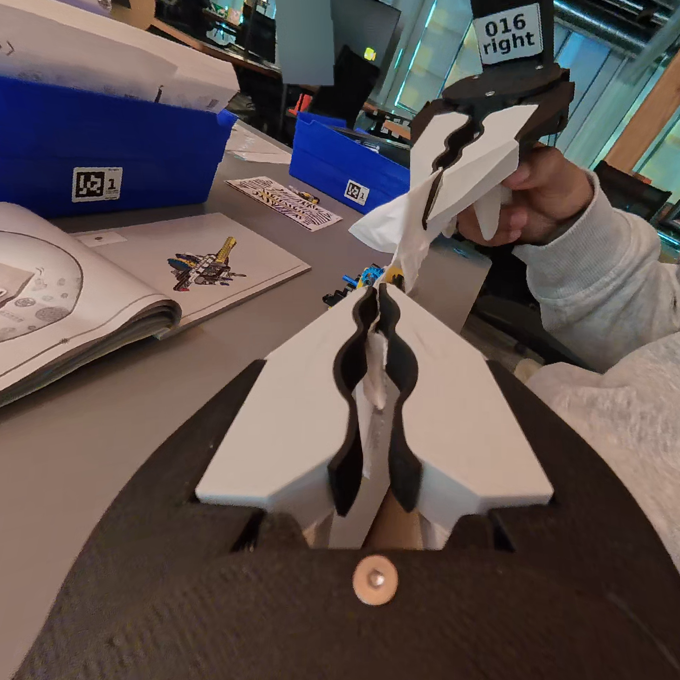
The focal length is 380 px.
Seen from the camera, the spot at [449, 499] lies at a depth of 6.7 cm.
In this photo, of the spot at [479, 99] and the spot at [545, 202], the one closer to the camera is the spot at [479, 99].
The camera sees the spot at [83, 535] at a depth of 16.6 cm.
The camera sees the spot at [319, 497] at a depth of 7.1 cm.
